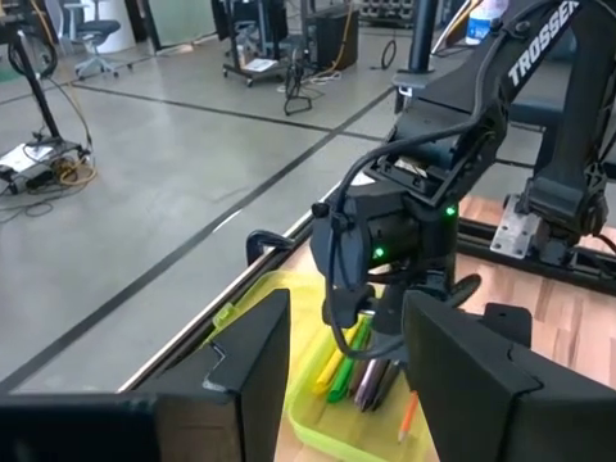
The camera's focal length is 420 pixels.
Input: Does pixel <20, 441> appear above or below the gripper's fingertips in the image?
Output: below
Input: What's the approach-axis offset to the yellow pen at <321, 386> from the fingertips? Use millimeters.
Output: 286mm
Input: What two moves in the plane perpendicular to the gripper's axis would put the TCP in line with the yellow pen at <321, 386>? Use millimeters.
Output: right by 3mm, down by 266mm
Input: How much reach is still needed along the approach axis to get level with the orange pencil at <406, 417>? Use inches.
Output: 9.9in
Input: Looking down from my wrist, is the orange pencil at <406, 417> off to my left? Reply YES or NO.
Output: NO
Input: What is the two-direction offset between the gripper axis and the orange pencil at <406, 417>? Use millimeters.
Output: right by 92mm, down by 277mm
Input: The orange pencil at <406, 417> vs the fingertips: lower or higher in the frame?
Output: lower
